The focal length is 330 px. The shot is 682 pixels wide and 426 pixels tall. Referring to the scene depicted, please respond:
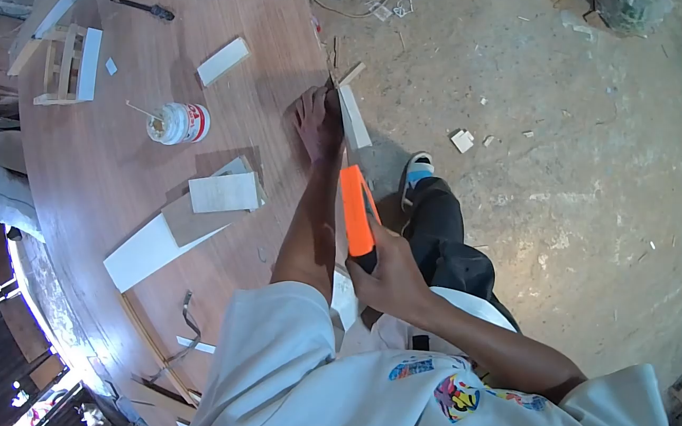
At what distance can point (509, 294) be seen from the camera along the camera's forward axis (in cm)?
140.2

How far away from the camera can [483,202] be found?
1.312m

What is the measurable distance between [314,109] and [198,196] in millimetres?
297

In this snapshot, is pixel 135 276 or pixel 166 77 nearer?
pixel 166 77

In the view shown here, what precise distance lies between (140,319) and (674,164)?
2.609 m

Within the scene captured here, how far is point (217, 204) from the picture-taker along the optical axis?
2.010ft

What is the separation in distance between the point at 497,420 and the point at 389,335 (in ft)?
0.805

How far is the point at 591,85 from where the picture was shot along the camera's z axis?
109.6 centimetres

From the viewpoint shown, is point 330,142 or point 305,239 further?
point 330,142

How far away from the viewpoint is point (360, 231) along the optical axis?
13.05 inches

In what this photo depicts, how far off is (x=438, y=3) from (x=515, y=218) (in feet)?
3.351

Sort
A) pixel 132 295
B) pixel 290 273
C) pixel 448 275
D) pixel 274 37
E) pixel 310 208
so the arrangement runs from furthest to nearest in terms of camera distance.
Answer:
1. pixel 132 295
2. pixel 274 37
3. pixel 448 275
4. pixel 310 208
5. pixel 290 273

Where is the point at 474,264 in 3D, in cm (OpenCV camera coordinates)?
(23.0, 9.3, 52.7)

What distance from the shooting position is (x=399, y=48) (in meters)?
1.218

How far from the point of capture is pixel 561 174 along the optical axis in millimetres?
1220

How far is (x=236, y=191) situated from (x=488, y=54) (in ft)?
3.862

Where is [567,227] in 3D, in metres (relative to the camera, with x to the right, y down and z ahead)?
(1.086, 0.087, 1.294)

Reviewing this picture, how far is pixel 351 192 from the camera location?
363mm

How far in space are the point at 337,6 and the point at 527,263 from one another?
1.478 m

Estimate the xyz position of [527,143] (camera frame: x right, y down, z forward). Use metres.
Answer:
(0.801, -0.295, 1.218)

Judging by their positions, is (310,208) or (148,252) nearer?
(310,208)

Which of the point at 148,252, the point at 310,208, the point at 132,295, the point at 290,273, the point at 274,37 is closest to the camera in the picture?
the point at 290,273

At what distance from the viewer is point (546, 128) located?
118.6 cm
